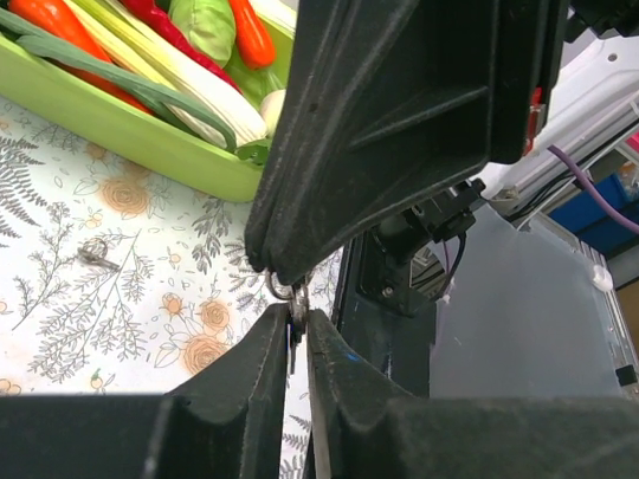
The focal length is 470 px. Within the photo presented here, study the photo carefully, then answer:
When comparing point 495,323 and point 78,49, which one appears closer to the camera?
point 78,49

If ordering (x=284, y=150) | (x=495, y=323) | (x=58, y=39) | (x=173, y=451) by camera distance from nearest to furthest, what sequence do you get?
1. (x=173, y=451)
2. (x=284, y=150)
3. (x=58, y=39)
4. (x=495, y=323)

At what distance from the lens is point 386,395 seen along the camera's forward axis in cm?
7.8

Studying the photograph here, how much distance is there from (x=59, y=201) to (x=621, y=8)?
0.41m

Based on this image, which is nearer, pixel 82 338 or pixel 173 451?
pixel 173 451

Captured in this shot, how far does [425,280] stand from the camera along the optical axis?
0.60m

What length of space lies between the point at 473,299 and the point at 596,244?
203.6 cm

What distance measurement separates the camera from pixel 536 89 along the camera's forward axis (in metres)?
0.14

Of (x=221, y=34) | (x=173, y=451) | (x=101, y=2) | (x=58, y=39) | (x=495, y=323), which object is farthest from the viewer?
(x=495, y=323)

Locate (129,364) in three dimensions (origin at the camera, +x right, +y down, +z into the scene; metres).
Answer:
(-0.145, 0.096, 0.344)

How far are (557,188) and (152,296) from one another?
697mm

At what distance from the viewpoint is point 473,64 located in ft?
0.44

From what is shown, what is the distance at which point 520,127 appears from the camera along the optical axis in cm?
14.1

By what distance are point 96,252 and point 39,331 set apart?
82mm

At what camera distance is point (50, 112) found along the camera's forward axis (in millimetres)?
411

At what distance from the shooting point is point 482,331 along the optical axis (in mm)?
609

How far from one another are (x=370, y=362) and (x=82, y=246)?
0.30 m

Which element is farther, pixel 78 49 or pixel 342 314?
pixel 342 314

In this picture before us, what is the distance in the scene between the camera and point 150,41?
44.7 centimetres

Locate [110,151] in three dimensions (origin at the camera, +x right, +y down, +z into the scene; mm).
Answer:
(-204, -85, 448)

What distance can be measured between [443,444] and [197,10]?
0.55 meters

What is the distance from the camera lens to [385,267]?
0.56 meters

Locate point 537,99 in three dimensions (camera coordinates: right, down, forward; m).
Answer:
(0.065, -0.041, 0.142)
